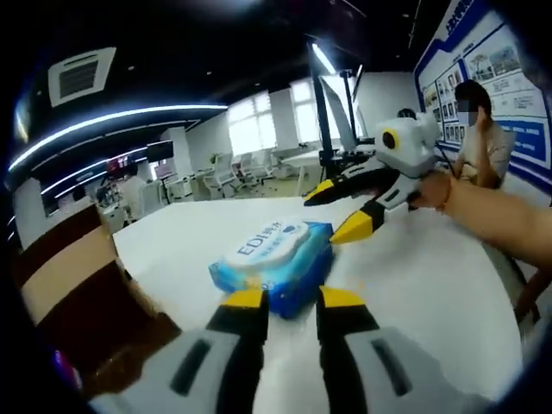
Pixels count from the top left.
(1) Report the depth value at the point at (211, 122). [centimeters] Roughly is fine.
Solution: The depth is 492 cm.
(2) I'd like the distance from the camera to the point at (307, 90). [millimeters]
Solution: Somewhere near 3781 mm.
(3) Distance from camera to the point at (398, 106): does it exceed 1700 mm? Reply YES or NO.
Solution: YES
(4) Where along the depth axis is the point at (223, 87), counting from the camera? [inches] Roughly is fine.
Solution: The depth is 132 in.
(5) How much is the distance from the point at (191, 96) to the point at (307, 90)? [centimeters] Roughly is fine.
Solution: Around 280 cm.
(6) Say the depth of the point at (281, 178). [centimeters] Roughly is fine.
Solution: Maybe 437 cm.
